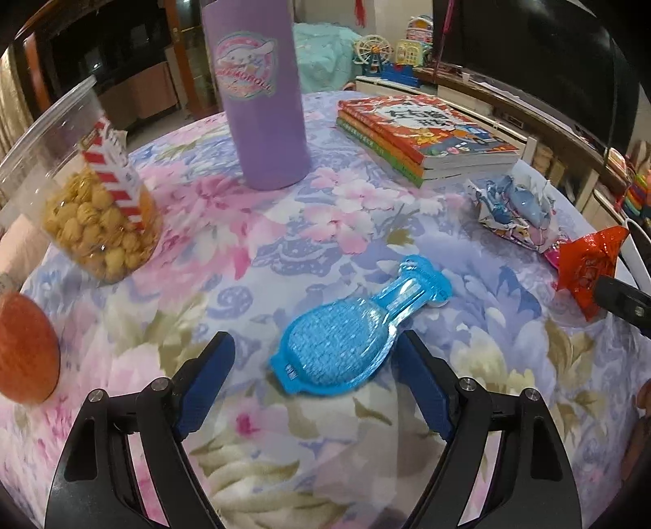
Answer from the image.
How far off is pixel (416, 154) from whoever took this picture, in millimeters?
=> 175 mm
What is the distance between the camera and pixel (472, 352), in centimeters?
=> 10.5 cm
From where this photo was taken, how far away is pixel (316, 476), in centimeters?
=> 7.8 cm
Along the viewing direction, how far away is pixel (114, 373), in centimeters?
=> 11.2 cm
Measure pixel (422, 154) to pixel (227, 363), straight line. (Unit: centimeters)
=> 19.4 cm
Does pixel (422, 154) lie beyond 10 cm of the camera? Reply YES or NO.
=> YES
